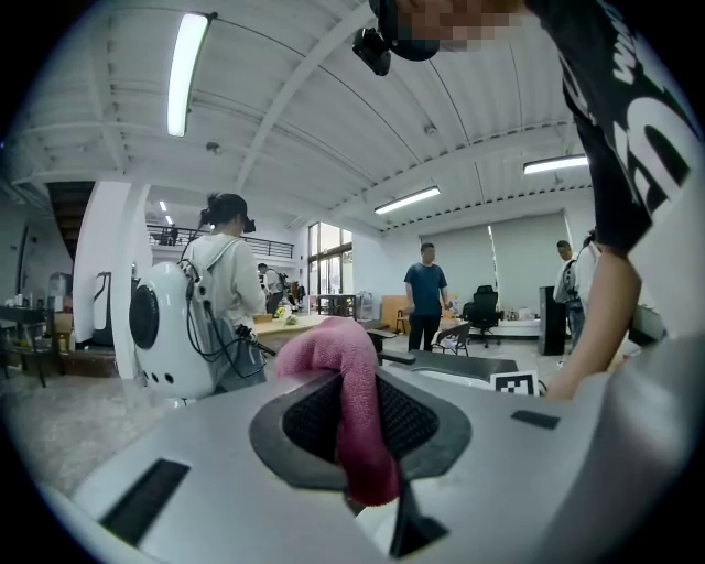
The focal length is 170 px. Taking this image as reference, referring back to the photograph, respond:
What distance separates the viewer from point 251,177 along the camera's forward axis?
7.026ft

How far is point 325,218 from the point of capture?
131.95 inches

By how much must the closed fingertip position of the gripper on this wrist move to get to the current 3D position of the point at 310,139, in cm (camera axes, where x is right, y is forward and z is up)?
(-56.6, 149.4, 180.2)

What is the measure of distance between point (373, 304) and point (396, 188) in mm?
3145

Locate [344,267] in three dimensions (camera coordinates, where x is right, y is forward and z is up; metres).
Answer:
(-0.376, 5.198, 0.509)

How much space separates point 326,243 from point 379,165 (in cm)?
349.4

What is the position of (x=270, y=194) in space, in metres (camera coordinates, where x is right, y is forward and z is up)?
(-1.502, 2.521, 1.560)

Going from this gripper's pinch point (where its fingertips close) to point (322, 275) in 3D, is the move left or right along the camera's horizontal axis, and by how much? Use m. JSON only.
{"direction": "left", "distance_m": 1.105}

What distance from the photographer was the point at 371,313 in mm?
4804

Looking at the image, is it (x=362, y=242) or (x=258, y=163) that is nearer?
(x=258, y=163)

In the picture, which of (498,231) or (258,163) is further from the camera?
(498,231)

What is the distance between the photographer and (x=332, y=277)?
5.27 meters

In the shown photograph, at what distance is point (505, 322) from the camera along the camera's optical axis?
8.785 feet

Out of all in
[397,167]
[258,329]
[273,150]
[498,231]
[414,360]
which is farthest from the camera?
[498,231]

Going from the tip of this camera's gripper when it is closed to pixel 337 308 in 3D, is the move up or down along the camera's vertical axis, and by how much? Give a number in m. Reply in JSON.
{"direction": "down", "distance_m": 0.636}

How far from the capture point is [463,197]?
9.097ft

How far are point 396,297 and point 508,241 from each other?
9.733 ft

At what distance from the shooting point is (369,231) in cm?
428.7

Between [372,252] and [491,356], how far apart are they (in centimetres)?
381.3

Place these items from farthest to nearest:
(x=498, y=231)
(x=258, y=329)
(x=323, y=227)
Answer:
(x=323, y=227) > (x=498, y=231) > (x=258, y=329)

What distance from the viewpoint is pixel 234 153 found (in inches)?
61.72

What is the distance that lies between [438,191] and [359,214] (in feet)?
6.32

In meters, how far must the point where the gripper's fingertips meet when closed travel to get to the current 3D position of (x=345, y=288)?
5.06

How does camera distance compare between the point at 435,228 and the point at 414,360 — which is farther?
the point at 435,228

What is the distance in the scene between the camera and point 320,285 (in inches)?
207.95

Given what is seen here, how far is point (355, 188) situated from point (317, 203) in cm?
89.7

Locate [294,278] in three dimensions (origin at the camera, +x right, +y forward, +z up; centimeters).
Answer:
(-217.0, 565.6, 18.0)
